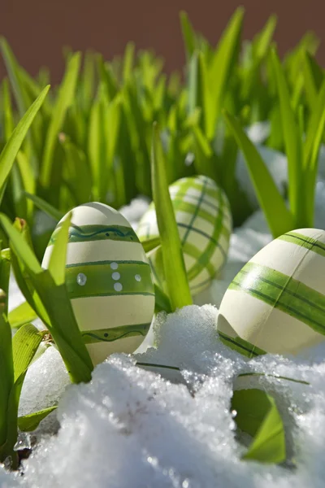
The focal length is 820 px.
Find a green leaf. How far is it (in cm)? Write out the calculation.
Location: (167, 229)
Endpoints: (154, 124), (180, 306)
Size in pixels = sqrt((180 - 154)^2 + (306 - 124)^2) = 184 px
Actual size ≈ 7.1 cm
Depth = focal length * actual size / size in pixels = 820 * 7.1 / 184 = 31.6 cm
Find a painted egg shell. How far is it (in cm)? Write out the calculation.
Location: (107, 281)
Endpoints: (91, 202), (122, 350)
Size in pixels = sqrt((122 - 91)^2 + (350 - 202)^2) = 151 px
Actual size ≈ 5.4 cm
Depth = focal length * actual size / size in pixels = 820 * 5.4 / 151 = 29.3 cm
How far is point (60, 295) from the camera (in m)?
0.268
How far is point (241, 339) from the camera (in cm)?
29.0
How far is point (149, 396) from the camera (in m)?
0.263
